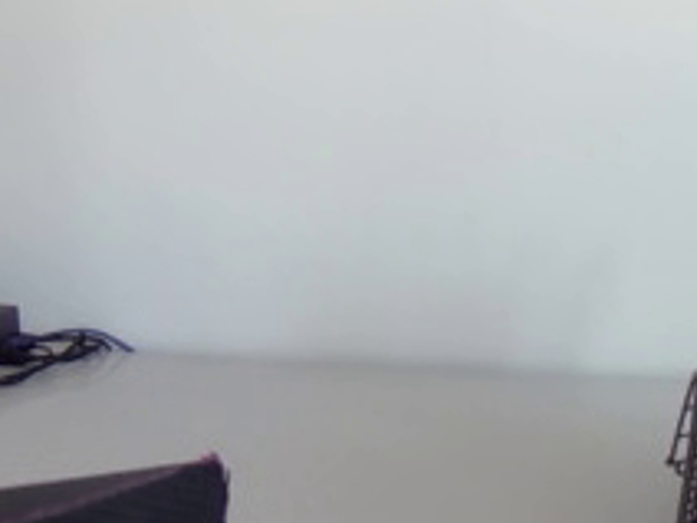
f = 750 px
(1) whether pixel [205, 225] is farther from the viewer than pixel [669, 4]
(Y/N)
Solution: Y
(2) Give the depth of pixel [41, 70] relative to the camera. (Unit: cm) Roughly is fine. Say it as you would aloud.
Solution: eighty-four centimetres
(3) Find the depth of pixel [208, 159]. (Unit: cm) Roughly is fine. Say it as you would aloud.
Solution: eighty-two centimetres
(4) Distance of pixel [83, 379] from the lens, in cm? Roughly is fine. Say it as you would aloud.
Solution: seventy-five centimetres
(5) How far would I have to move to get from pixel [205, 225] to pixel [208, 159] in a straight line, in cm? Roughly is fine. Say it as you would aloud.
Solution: seven centimetres
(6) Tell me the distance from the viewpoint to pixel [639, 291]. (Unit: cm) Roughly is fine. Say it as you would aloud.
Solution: seventy-six centimetres
